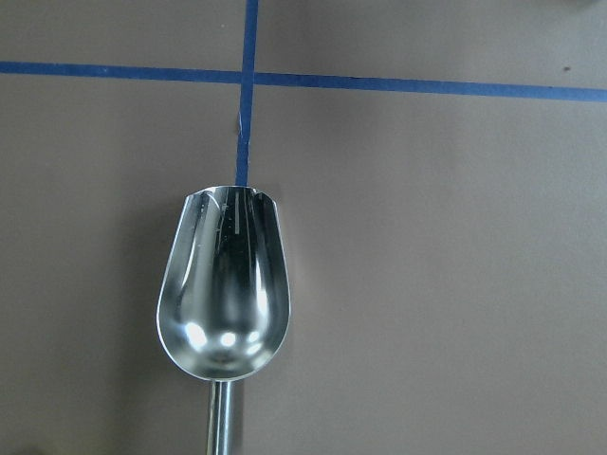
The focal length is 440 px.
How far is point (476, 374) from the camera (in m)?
0.362
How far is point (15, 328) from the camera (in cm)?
36.6
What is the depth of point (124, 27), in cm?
36.5
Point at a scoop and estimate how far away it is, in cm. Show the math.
Location: (224, 305)
Edges: (158, 304), (285, 334)
Size in pixels = √((285 − 158)² + (334 − 304)²) = 130 px
True size ≈ 9.7 cm
Distance from the camera = focal length × true size ÷ size in pixels = 440 × 9.7 ÷ 130 = 32.8 cm
